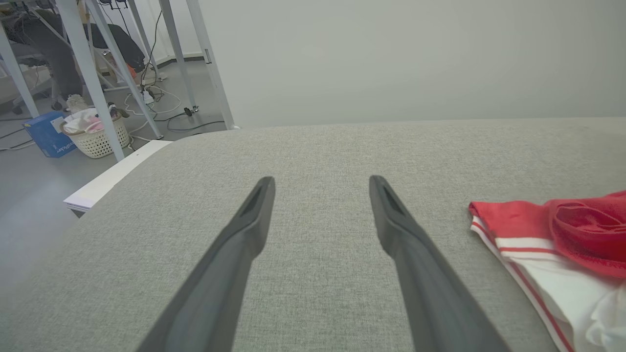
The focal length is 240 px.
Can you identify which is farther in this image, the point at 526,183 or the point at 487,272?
the point at 526,183

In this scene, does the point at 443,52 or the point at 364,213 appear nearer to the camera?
the point at 364,213

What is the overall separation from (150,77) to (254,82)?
6.754 feet

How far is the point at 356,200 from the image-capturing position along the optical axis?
25.0 cm

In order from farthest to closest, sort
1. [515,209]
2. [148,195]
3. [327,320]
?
[148,195] → [515,209] → [327,320]

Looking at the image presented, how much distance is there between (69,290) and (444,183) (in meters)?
0.380

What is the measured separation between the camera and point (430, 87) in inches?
22.42

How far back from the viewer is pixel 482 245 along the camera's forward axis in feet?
0.637

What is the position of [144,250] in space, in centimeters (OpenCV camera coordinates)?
(-16.6, 8.1, 23.0)

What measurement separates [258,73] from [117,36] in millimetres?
2002

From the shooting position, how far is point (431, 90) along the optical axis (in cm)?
57.3

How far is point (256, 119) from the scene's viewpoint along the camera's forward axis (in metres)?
0.697

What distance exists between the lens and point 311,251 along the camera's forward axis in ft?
0.682

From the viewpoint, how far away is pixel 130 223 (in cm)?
26.3

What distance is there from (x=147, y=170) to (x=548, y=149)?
561 millimetres

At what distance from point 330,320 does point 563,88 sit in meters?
0.737

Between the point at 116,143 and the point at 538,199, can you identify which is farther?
the point at 116,143

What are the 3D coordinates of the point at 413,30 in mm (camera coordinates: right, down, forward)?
(216, -294, 503)

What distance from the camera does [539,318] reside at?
0.491 feet

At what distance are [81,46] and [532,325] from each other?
1.207 metres

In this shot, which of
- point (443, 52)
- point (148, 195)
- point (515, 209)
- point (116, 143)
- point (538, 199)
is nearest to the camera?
point (515, 209)

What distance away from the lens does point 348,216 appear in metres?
0.233

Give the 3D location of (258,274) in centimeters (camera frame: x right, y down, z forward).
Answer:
(-4.5, 8.9, 19.7)
